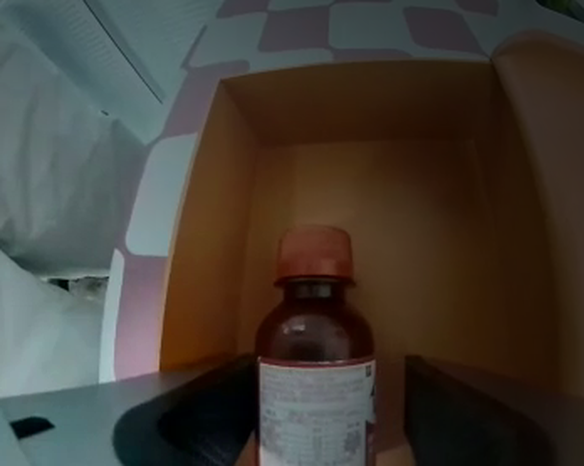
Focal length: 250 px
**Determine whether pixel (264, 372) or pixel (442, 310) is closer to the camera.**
pixel (264, 372)

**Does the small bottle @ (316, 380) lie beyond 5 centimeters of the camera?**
yes

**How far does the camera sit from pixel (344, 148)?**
13.7 centimeters

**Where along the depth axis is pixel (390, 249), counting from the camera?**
11.6 centimeters

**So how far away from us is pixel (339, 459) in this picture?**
6.3 centimeters

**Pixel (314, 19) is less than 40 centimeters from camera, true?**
yes

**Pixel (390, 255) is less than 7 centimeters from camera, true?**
no

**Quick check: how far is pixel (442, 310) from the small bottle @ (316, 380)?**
7.0 centimeters

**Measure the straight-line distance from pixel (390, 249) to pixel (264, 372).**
7.9 centimeters

